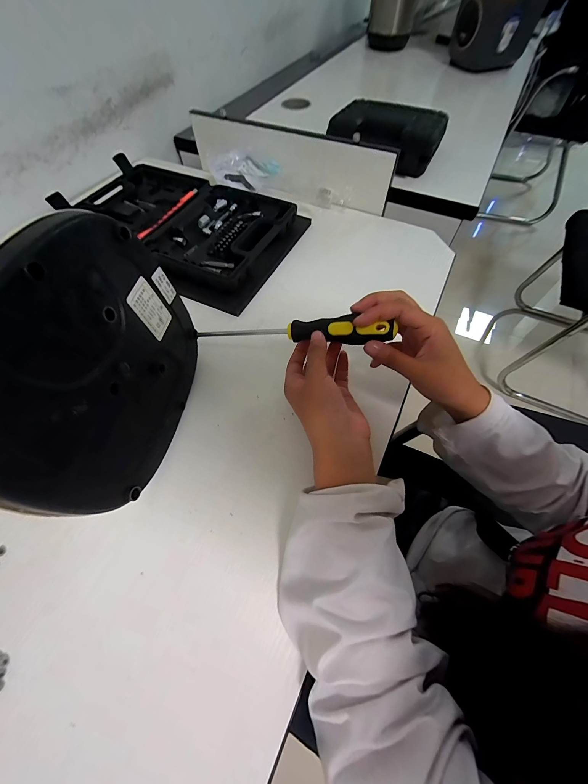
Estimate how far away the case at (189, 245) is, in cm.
46.0
